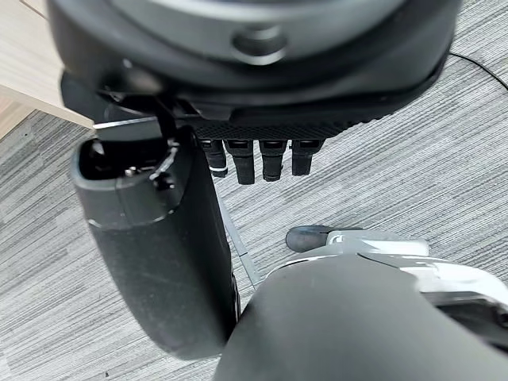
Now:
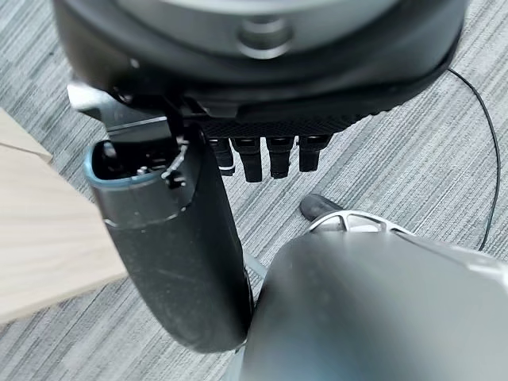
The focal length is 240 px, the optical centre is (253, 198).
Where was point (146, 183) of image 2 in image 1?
moved
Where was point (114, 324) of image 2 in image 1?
hidden
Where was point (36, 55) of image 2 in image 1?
out of view
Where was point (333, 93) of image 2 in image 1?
on the gripper
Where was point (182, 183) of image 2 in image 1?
moved
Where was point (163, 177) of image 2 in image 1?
moved
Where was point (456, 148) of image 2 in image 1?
[448, 162]
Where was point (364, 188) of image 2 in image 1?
[340, 168]
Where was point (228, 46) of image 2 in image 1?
moved
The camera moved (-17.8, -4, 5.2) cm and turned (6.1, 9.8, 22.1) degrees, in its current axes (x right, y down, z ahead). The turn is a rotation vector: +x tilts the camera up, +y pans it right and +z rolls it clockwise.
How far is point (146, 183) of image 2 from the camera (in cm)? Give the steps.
In image 1: it moved, so can't triangulate
Estimated depth ≈ 5.3 cm
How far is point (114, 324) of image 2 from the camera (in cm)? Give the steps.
In image 1: hidden, so can't triangulate
Estimated depth ≈ 60.3 cm
